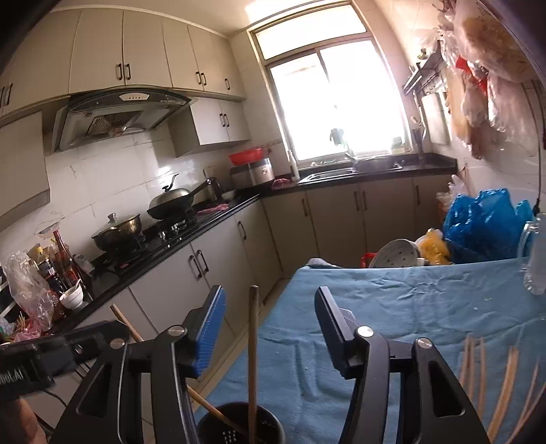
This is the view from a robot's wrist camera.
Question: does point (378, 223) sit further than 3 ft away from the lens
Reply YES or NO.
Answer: YES

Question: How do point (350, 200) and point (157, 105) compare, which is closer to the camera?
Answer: Point (157, 105)

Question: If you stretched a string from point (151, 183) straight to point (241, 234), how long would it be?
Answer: 2.5 ft

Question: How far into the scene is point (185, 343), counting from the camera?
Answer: 0.2 ft

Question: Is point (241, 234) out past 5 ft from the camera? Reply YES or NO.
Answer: NO

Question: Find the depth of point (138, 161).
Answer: 3.9 ft

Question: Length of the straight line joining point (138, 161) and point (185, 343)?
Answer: 5.0 ft

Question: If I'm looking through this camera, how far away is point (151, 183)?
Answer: 4.3 ft

